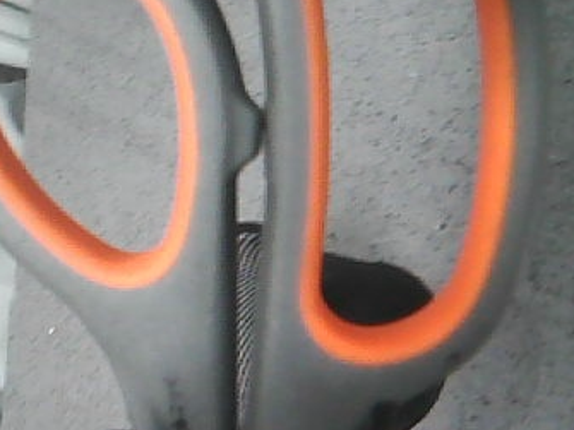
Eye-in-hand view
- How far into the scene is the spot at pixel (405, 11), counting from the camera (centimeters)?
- 42.0 cm.
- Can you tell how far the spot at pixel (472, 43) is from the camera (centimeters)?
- 39.3 cm.
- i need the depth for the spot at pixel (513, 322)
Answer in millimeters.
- 354 mm.
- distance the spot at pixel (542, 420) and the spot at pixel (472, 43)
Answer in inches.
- 6.7 in.
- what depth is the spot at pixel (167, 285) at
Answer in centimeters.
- 9.9 cm.
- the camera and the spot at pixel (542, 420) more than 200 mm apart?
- Yes.
